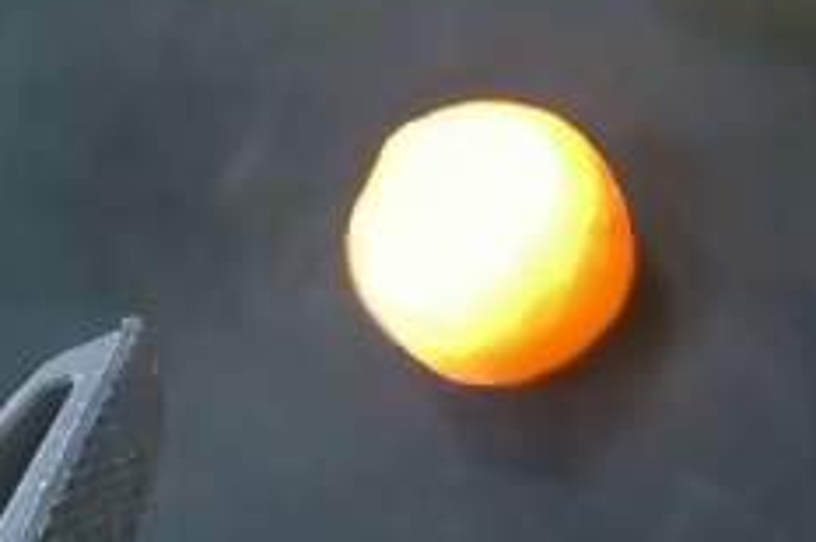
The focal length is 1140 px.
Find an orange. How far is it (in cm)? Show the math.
Location: (488, 239)
Endpoints: (389, 138), (592, 341)
Size in the image = sqrt((592 - 389)^2 + (341 - 138)^2) = 287 px
Actual size: about 7.6 cm
Distance from the camera = focal length * actual size / size in the image = 1140 * 7.6 / 287 = 30.2 cm
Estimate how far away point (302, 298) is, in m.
0.365
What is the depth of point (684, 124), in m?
0.327
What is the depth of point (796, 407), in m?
0.298
